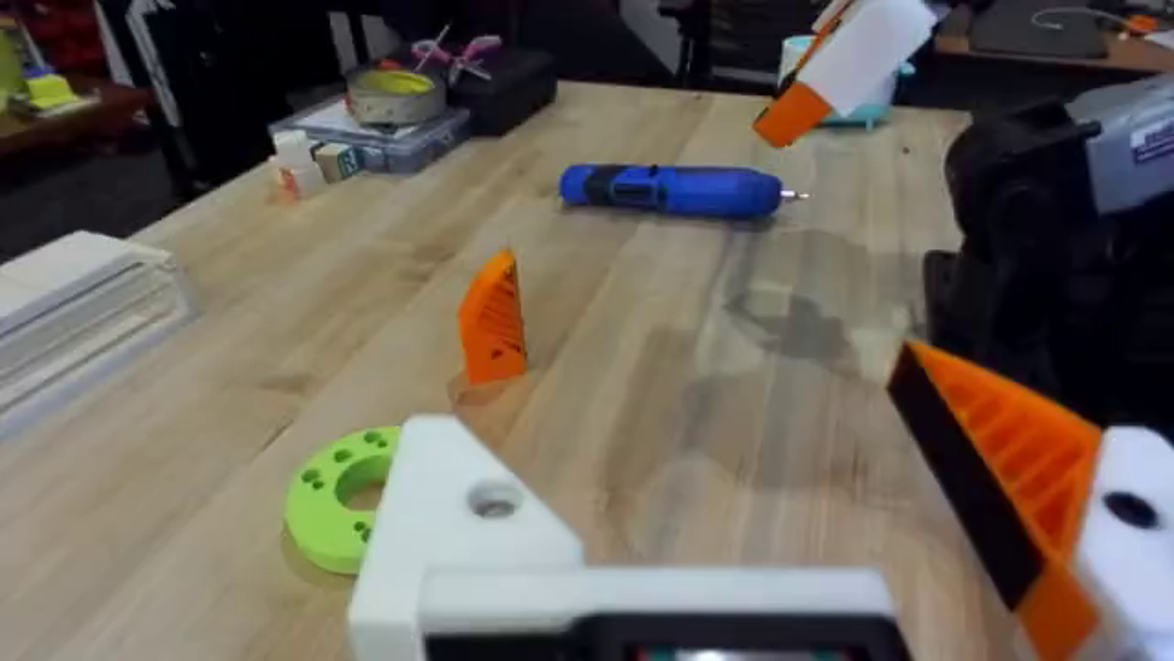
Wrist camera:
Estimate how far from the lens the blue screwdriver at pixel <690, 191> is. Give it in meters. 0.600 meters.
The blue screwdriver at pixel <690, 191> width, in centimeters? 4.1 centimeters.
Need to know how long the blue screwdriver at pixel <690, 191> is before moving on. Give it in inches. 9.4 inches.
